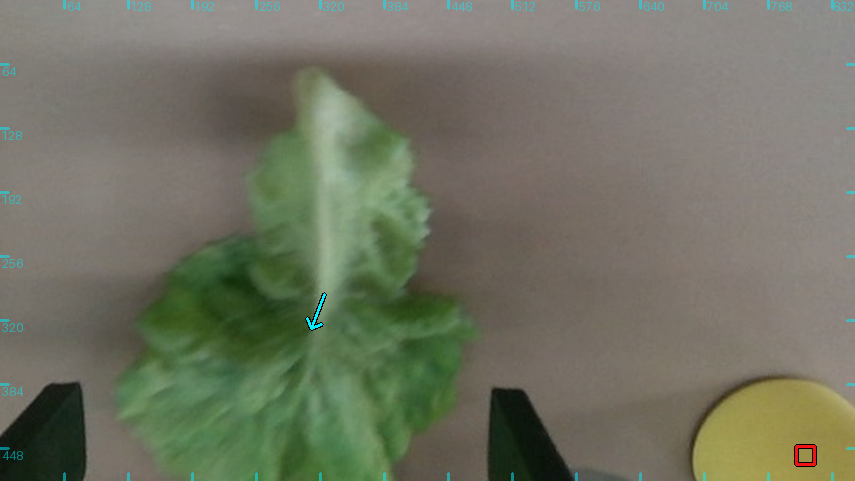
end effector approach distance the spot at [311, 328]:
7.5 cm
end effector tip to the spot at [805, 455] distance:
18.4 cm
